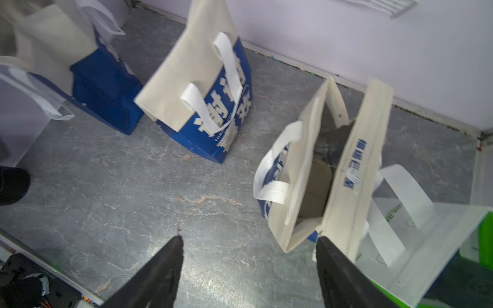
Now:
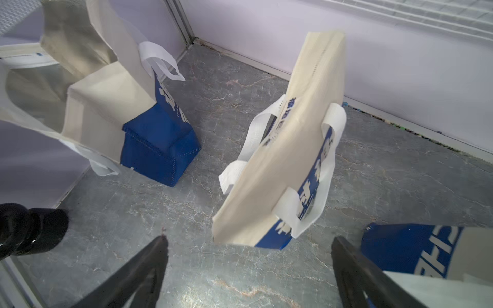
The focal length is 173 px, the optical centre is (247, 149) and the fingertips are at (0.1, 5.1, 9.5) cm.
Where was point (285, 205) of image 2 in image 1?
[187, 93]
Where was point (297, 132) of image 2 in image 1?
[185, 43]
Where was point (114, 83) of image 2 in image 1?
[55, 24]
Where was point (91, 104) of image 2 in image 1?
[38, 42]
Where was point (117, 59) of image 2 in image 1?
[55, 2]
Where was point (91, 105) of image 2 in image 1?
[37, 43]
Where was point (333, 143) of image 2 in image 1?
[227, 62]
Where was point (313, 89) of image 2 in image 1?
[195, 17]
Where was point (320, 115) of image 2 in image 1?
[209, 38]
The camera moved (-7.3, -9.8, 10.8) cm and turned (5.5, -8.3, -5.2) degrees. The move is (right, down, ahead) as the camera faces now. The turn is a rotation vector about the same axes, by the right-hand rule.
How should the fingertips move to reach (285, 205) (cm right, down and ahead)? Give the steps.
Match in image 1: (187, 93)
Lens distortion: small, but non-square pixels can throw off triangulation
Estimated depth ~ 14.6 cm
Right of the camera ~ 3.2 cm
Down from the camera ~ 4.4 cm
From the fingertips = (right, down, depth) - fingertips = (3.2, 4.4, 14.6) - (0.1, 5.1, 9.5) = (3.1, -0.7, 5.1) cm
If I closed now, would that point be between the fingertips? no
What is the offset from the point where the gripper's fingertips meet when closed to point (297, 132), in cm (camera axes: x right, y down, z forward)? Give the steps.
Match in image 1: (185, 43)
Lens distortion: small
With the camera's turn undone = (185, 43) rotated by (-5.5, 8.3, 5.2) degrees = (223, 64)
Shift in x = 223 - 297 = -74 px
Pixels from centre = 223 - 247 = -24 px
Depth = (focal length * move right - pixels from centre * move ahead) / shift = (173 * (-7.3) - (-24) * 10.8) / (-74) = (-1262.9 - (-259.2)) / (-74) = -1003.7 / (-74) = 13.6 cm
Right of the camera = (x - centre x) * depth / focal length = (297 - 247) * 13.6 / 173 = 3.9 cm
Down from the camera = (y - centre y) * depth / focal length = (132 - 149) * 13.6 / 173 = -1.3 cm
From the fingertips = (right, down, depth) - fingertips = (3.9, -1.3, 13.6) - (0.1, 5.1, 9.5) = (3.8, -6.4, 4.1) cm
If I closed now, would that point be between the fingertips? no
